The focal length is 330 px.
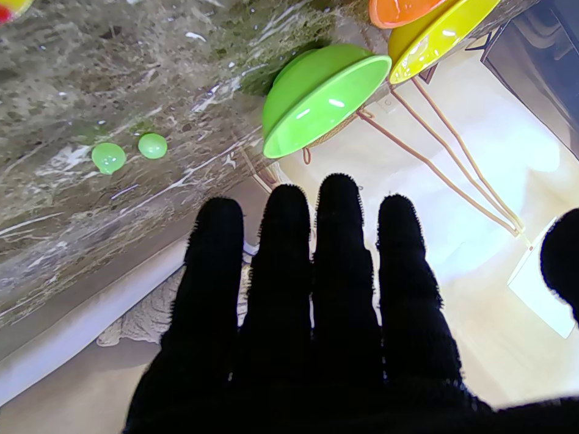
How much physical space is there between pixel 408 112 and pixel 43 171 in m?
0.741

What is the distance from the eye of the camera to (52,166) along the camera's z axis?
9.41 inches

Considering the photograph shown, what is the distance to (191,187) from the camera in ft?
1.528

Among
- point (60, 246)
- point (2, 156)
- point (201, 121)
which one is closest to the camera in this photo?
point (2, 156)

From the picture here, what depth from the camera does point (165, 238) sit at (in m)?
0.551

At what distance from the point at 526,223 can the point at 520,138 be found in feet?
0.800

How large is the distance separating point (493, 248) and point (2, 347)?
0.898 meters

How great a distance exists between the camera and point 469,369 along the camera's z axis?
626 millimetres

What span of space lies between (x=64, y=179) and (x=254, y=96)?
16.7cm

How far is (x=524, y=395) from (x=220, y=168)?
727 millimetres

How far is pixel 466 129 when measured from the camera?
2.616 feet

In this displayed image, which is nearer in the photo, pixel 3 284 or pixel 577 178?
pixel 3 284

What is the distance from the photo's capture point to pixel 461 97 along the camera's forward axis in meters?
0.824

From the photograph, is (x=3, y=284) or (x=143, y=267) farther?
(x=143, y=267)

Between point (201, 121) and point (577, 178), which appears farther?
point (577, 178)

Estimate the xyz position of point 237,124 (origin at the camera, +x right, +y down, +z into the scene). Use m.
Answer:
(-0.053, -0.098, 0.363)

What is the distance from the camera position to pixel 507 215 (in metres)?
0.744

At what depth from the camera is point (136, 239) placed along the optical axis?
533mm

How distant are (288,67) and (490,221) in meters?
0.665

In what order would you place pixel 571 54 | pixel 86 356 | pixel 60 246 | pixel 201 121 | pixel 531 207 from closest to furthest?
pixel 201 121 → pixel 60 246 → pixel 86 356 → pixel 531 207 → pixel 571 54

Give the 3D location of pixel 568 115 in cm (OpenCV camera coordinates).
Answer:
(82.5, -30.2, 88.2)

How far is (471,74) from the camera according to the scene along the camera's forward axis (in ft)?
2.813

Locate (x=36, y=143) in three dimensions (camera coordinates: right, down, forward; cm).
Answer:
(-14.3, -4.2, 20.8)
